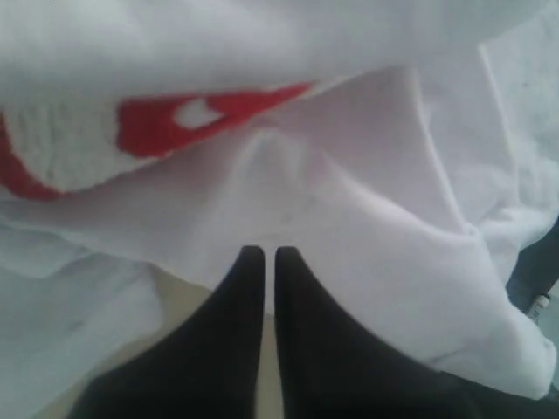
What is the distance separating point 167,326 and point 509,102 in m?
0.23

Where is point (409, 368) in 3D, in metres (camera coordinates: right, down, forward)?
(0.019, 0.026, 0.062)

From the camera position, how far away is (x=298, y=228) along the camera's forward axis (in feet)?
0.55

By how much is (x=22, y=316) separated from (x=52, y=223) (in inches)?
1.28

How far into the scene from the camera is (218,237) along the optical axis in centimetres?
15.3

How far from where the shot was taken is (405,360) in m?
0.07

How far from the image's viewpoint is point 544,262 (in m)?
0.46

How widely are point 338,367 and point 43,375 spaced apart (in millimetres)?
116

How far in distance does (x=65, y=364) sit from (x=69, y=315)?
1.7cm

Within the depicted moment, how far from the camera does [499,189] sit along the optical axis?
0.25 metres

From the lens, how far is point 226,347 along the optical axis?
68 millimetres

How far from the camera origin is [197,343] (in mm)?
69

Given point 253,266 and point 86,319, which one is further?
point 86,319

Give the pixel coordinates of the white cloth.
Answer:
(367, 210)

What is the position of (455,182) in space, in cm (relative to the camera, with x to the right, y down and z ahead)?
(9.6, -0.4, 23.2)

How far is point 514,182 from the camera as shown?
25.5cm

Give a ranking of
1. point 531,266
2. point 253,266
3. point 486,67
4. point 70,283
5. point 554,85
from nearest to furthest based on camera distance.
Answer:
point 253,266 < point 70,283 < point 486,67 < point 554,85 < point 531,266

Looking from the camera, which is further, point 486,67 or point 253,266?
point 486,67
